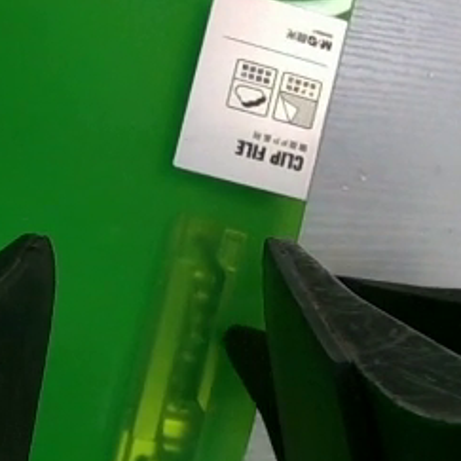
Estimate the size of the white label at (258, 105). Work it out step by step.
Actual span ≈ 7.3 cm
Endpoints: (239, 182), (284, 1)
Apparent span = √((284 − 239)² + (182 − 1)²) = 187 px
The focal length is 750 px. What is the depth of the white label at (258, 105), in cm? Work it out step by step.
Depth = focal length × actual span / apparent span = 750 × 7.3 / 187 = 29.3 cm
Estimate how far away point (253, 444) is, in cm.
28.7
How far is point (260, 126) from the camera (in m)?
0.288
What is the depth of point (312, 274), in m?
0.117
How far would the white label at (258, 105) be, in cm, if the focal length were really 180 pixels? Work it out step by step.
Depth = focal length × actual span / apparent span = 180 × 7.3 / 187 = 7.0 cm
